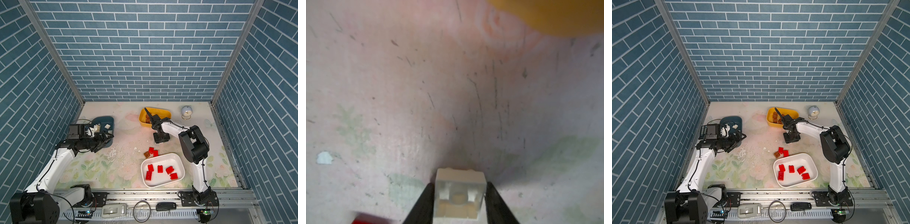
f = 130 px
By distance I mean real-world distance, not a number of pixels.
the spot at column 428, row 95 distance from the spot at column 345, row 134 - 6.1 centimeters
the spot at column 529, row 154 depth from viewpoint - 8.8 centimeters
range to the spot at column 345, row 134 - 8.3 centimeters
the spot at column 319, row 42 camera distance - 6.8 centimeters
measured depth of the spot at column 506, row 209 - 6.6 centimeters
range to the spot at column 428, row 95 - 7.6 centimeters
